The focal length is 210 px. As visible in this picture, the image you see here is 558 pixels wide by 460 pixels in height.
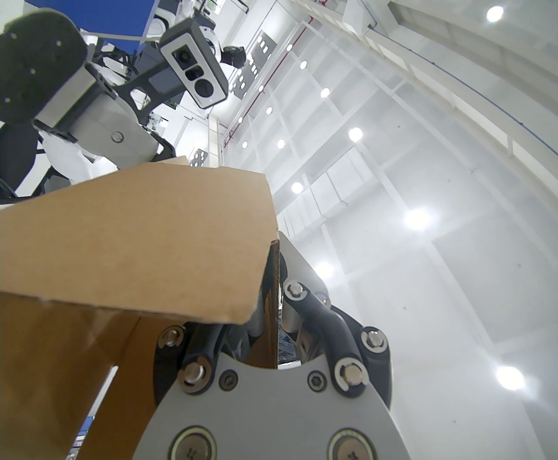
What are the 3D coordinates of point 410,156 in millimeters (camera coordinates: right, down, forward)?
(2698, -1546, 3949)

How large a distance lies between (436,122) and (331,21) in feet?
15.294

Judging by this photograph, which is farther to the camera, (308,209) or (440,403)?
(308,209)

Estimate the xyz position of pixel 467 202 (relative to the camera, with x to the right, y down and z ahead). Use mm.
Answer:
(3086, -527, 3131)

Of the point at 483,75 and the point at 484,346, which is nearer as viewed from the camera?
the point at 484,346

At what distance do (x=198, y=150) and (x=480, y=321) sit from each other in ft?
28.422

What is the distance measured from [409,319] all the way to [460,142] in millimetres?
3130

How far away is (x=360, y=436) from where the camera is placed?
0.047 m

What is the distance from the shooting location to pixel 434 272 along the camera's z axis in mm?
3201

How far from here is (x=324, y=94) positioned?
19.007 feet

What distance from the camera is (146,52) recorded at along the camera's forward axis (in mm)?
3505

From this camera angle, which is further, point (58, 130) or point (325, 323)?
point (58, 130)

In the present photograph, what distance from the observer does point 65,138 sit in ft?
0.422

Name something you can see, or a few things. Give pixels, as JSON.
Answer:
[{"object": "carton", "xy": [130, 244]}]

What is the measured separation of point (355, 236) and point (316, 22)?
24.671 feet

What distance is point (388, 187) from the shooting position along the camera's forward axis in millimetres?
4079

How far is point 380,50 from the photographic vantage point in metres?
4.434

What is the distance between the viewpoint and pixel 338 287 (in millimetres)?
4296
